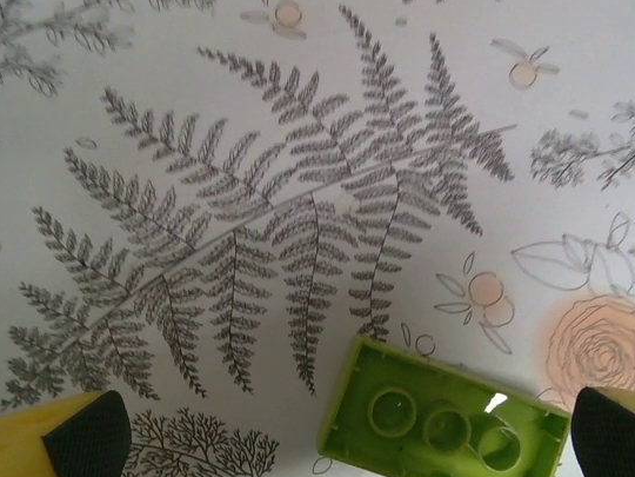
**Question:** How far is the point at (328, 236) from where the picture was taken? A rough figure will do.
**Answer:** Depth: 13 centimeters.

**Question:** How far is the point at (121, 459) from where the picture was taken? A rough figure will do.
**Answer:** Depth: 9 centimeters.

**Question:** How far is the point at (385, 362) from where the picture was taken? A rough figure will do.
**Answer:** Depth: 12 centimeters.

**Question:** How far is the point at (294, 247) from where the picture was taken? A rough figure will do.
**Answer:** Depth: 13 centimeters.

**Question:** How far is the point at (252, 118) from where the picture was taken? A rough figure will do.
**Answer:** Depth: 13 centimeters.

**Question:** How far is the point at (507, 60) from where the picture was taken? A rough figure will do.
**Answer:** Depth: 14 centimeters.

